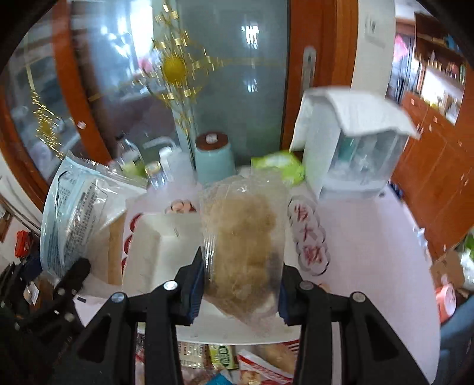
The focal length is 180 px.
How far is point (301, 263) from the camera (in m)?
0.368
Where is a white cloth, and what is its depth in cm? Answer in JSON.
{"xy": [368, 112], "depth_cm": 26.2}
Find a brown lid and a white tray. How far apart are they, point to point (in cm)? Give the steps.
Brown lid: pixel (211, 142), depth ≈ 44.1 cm
White tray: pixel (154, 249), depth ≈ 38.9 cm
Offset in the image plane ≈ 29.5 cm
Depth offset = 44.1 − 38.9 = 5.2 cm
Distance = √(offset in the image plane² + depth offset²) = √(29.5² + 5.2²) = 30.0 cm
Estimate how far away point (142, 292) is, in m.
0.303
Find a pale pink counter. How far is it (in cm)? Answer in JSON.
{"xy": [371, 251], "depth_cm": 36.4}
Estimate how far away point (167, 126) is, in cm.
48.5
